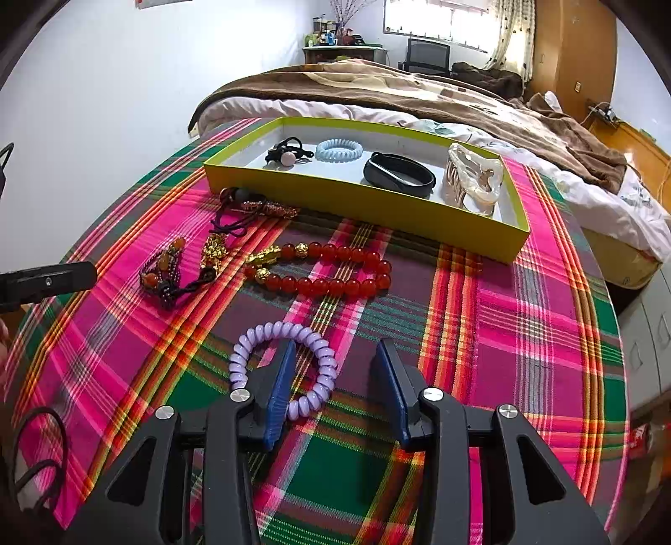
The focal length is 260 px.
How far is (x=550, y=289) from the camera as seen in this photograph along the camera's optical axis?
5.85 inches

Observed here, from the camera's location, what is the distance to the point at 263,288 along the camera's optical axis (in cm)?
15.4

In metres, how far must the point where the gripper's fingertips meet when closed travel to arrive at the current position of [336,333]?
0.010

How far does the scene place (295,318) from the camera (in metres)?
0.141

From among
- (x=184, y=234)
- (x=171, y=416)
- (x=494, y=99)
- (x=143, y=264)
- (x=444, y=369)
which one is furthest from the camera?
(x=494, y=99)

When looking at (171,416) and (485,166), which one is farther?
(485,166)

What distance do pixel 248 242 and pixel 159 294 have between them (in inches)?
2.95

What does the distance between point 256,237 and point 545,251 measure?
24.9 cm

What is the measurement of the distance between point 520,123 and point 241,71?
1784 millimetres

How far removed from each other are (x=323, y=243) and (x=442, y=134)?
21.26 inches

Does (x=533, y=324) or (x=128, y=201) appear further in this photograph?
(x=128, y=201)

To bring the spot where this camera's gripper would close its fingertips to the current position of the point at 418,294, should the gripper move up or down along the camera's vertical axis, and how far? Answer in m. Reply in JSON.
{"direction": "up", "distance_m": 0.029}

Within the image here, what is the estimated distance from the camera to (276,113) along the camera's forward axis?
2.003ft

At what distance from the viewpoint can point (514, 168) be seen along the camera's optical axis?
0.280 meters

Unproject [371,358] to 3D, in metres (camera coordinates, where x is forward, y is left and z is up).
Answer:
(0.126, -0.019, -0.039)

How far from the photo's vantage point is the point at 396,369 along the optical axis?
92 millimetres

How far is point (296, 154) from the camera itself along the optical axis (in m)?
0.249

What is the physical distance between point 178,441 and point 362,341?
99 mm

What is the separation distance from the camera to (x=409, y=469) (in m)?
0.089

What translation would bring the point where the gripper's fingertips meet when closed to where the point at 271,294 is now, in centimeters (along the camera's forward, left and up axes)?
(2.2, 3.8, 2.9)

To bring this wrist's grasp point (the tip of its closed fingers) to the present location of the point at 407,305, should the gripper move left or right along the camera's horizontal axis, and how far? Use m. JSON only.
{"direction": "right", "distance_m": 0.042}

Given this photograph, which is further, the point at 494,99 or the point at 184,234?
the point at 494,99

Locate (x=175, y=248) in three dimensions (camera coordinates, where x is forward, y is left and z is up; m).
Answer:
(0.166, 0.119, 0.024)

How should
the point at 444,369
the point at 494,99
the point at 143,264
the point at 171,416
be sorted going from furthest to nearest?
the point at 494,99, the point at 143,264, the point at 444,369, the point at 171,416

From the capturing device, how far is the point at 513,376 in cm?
11.2

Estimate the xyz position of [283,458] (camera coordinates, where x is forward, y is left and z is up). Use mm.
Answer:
(94, 22, -79)

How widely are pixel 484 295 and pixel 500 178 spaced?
0.347ft
